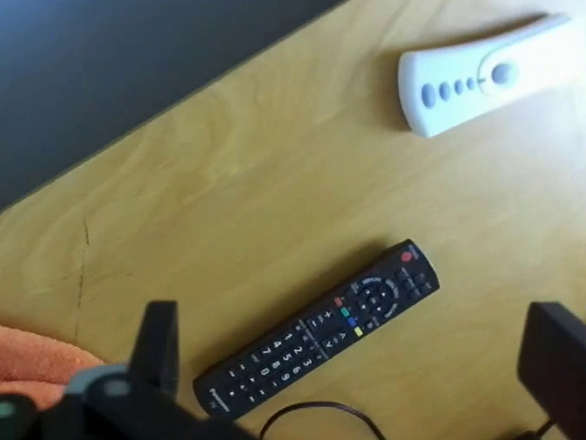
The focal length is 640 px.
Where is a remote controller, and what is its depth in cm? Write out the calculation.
Position in the image: (318, 331)
Edges: (203, 408), (428, 259)
Apparent size = √((428 − 203)² + (408 − 259)²) = 270 px
True size ≈ 21.1 cm
Depth = focal length × true size / apparent size = 640 × 21.1 / 270 = 50.0 cm
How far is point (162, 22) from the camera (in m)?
0.65
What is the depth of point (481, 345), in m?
0.55
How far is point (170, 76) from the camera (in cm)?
66.8
